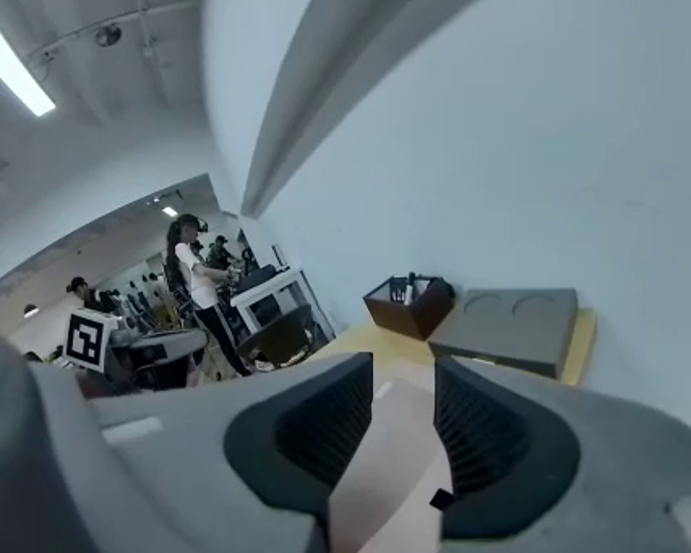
* **the distant folder at [506, 328] or the surface at [446, 417] nearer camera:** the surface at [446, 417]
* **the surface at [565, 38] or the surface at [576, 330] nearer camera:** the surface at [565, 38]
* **the surface at [610, 122] or the surface at [625, 368] nearer camera:** the surface at [610, 122]
* **the surface at [310, 253] or the surface at [597, 344] nearer camera:** the surface at [597, 344]
